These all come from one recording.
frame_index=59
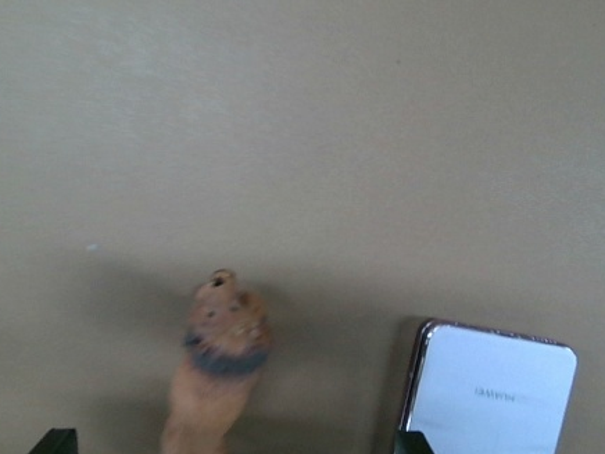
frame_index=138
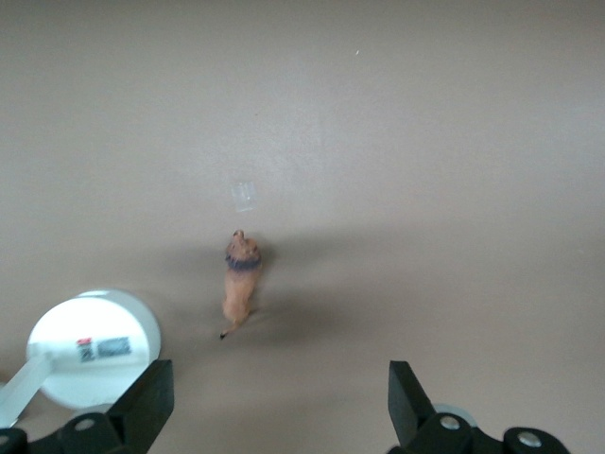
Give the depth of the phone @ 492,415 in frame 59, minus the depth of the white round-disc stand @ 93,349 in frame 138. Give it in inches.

-4.9

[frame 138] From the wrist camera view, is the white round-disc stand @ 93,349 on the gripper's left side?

Yes.

